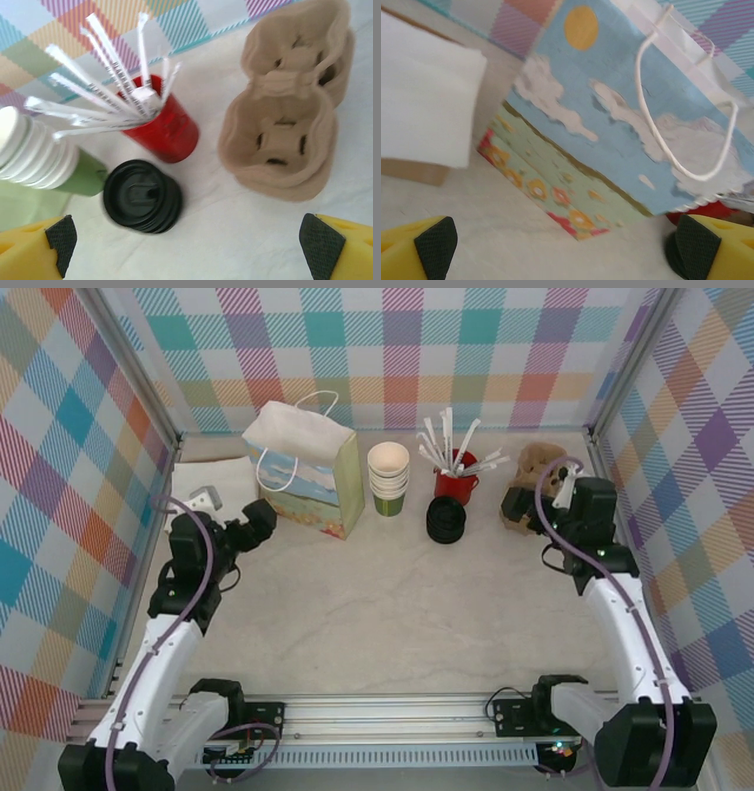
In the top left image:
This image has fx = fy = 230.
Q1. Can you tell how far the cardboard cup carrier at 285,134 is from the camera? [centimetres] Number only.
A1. 25.9

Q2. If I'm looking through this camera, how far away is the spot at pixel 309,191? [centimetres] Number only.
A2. 21.8

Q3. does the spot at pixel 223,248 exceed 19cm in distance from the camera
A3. Yes

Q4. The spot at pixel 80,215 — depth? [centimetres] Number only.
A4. 41.8

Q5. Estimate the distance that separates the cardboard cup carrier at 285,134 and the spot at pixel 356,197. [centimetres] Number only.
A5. 10.8

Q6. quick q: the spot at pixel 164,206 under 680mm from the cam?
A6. Yes

